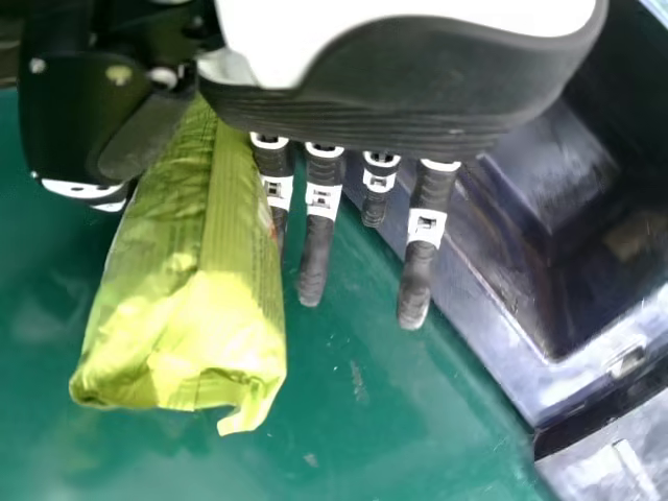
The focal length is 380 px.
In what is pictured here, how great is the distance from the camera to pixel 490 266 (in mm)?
258

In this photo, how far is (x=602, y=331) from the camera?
0.635 ft

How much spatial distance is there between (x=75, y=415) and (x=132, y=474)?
2.2 centimetres

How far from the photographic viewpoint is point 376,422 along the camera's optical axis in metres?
0.154

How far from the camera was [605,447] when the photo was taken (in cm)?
16.4

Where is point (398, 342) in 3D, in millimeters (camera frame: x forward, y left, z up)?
(207, -28, -66)

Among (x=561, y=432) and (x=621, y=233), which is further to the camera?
(x=621, y=233)

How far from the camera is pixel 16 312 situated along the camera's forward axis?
0.085m

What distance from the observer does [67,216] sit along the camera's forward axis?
11.8 cm

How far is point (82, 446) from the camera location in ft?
0.250

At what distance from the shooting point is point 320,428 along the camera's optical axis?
134mm

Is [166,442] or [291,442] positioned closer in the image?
[166,442]

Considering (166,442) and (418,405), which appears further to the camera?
(418,405)

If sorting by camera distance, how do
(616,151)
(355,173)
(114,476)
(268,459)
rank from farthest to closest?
(616,151)
(355,173)
(268,459)
(114,476)

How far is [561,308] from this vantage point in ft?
0.945

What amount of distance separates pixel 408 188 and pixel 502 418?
16.4 centimetres

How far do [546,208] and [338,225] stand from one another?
0.344m

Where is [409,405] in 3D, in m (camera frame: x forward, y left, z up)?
(0.176, -0.030, -0.090)

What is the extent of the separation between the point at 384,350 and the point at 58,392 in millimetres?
153

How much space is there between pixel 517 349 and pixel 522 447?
68mm

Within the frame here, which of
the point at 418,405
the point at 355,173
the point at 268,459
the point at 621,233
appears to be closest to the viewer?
the point at 268,459

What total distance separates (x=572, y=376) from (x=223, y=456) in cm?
20.5

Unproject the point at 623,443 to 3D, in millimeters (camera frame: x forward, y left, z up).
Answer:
(160, -158, -125)
